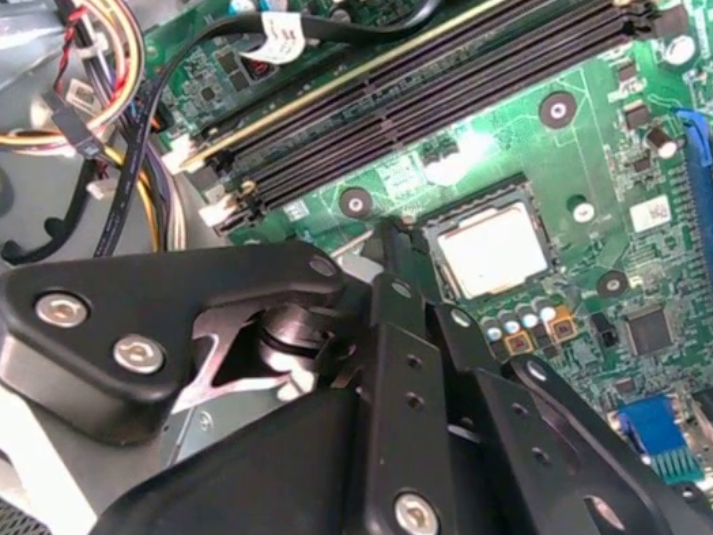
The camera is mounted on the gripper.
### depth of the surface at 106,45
The surface at 106,45 appears at a camera distance of 162 mm.

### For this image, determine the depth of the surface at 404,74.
The distance from the camera to the surface at 404,74 is 171 mm.

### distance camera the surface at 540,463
The distance from the camera to the surface at 540,463 comes out to 83 mm.

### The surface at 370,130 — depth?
The surface at 370,130 appears at a camera distance of 181 mm.

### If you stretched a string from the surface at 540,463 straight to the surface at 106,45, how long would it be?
distance from the surface at 540,463 to the surface at 106,45 is roughly 163 mm

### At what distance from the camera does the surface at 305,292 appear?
The camera sees the surface at 305,292 at a depth of 111 mm.

